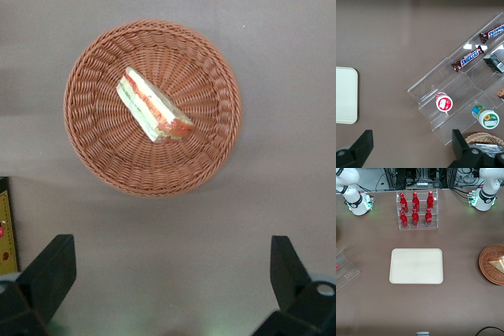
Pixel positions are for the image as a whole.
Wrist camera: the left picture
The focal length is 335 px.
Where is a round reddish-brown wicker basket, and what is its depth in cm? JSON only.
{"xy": [95, 146], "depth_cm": 58.8}
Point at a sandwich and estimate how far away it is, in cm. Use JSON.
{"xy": [154, 105], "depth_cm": 50.0}
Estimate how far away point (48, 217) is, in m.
0.643
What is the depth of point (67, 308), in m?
0.679
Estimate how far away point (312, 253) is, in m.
0.660
